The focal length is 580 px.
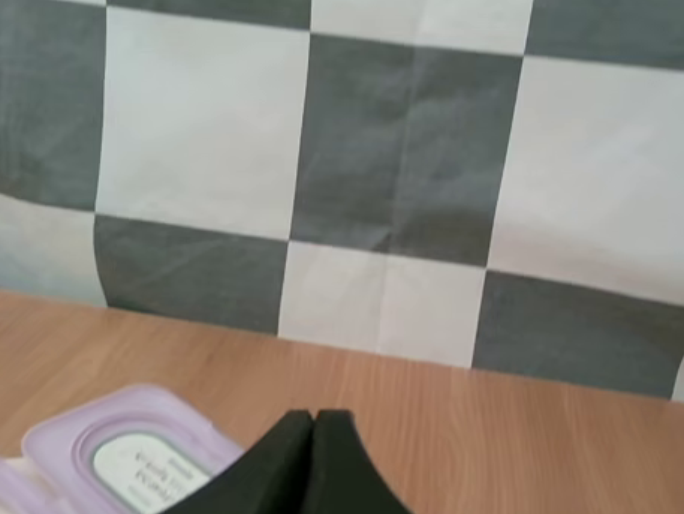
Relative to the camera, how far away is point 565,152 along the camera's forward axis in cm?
39.6

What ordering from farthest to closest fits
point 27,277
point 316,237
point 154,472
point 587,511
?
1. point 27,277
2. point 316,237
3. point 587,511
4. point 154,472

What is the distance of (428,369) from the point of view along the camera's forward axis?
441 mm

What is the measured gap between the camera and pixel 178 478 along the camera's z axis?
236 millimetres

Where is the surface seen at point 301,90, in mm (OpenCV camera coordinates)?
(-29, -123, 438)

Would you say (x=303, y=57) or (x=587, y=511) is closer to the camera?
(x=587, y=511)

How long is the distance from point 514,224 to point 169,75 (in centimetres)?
28.0

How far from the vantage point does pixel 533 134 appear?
0.401 metres

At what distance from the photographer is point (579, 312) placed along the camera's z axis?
1.382 ft

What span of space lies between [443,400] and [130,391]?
219mm

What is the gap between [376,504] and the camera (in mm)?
76

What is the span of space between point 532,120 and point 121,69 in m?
0.307

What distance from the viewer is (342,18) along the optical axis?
418 mm

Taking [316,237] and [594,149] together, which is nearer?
[594,149]

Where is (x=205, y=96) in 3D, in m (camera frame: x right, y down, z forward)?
(-0.102, -0.121, 0.449)

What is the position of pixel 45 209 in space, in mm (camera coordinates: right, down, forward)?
(-238, -38, 484)

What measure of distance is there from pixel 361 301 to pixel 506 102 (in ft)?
0.599

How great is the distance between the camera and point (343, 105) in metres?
0.434

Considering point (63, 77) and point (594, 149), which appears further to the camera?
point (63, 77)

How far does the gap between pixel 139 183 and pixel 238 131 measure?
90 millimetres

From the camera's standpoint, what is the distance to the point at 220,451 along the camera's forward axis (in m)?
0.254

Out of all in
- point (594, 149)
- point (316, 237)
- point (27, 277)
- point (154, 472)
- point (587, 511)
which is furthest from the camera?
point (27, 277)

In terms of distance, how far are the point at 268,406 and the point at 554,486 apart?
18.7cm
